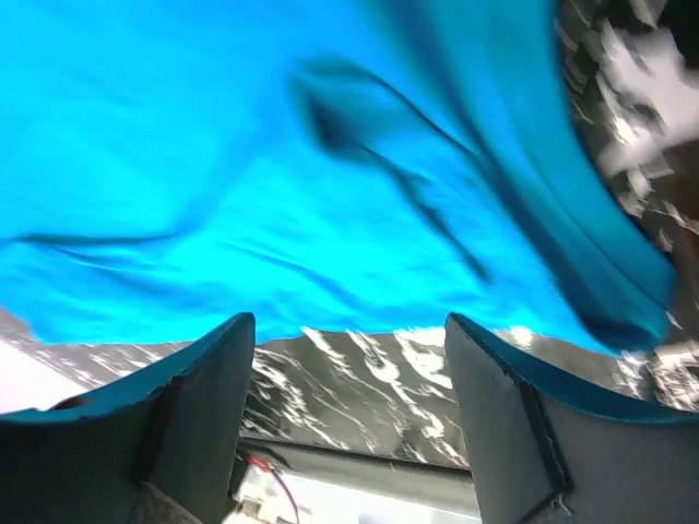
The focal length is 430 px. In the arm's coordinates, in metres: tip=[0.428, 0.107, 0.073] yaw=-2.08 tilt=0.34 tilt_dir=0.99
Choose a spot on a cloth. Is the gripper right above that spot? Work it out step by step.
Cloth: at (369, 166)
Where the gripper would land: (396, 208)
Error right in the picture ≈ -0.013 m
Error up in the picture ≈ 0.020 m
Picture right, in the arm's axes = (cos(yaw), sin(yaw)) = (cos(-2.08), sin(-2.08)) = (-0.487, -0.873)
Picture up, in the arm's axes = (-sin(yaw), cos(yaw)) = (0.873, -0.487)
Move = error right × picture right + error up × picture up = -0.013 × (-0.487, -0.873) + 0.020 × (0.873, -0.487) = (0.024, 0.002) m
Target = tip + move = (0.428, 0.107) + (0.024, 0.002) = (0.452, 0.109) m
Distance to move = √(0.024² + 0.002²) = 0.024 m
Lined up (within 0.02 m)? 0.024 ≥ 0.02, so no
